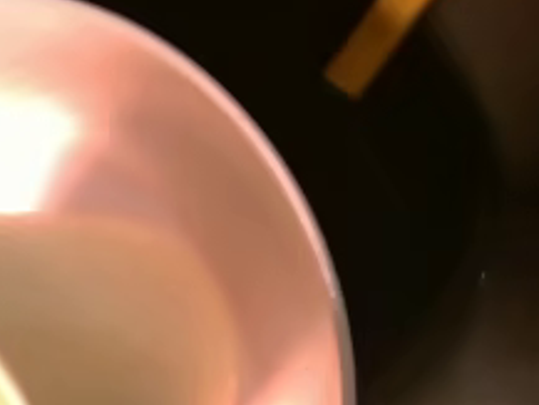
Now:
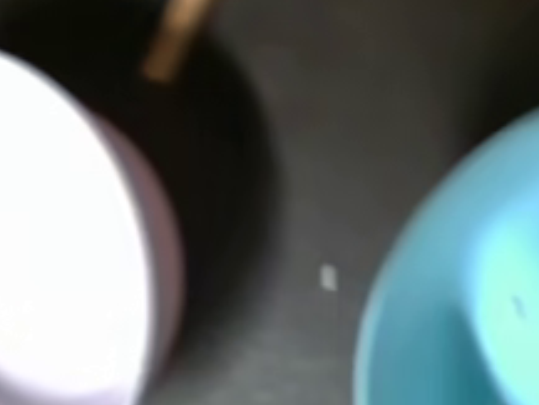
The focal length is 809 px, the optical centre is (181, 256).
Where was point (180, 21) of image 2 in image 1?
[391, 6]
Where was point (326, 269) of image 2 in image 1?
out of view
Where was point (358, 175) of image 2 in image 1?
out of view
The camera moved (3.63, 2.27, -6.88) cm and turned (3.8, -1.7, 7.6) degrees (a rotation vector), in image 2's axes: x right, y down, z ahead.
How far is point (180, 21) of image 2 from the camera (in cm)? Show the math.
Match in image 1: (391, 6)
Lens distortion: small
With the camera's turn undone = (391, 6) rotated by (-3.8, 1.7, -7.6) degrees = (381, 35)
Shift in x = 381 - 180 = 201 px
Pixels from centre = 381 - 181 = 200 px
Depth = (focal length * move right - pixels from centre * move ahead) / shift = (809 * 3.63 - 200 * (-6.88)) / 201 = (2936.67 - (-1376)) / 201 = 4312.67 / 201 = 21.5 cm
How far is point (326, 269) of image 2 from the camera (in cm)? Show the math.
Match in image 1: out of view, so can't triangulate
Estimated depth ~ 20.7 cm
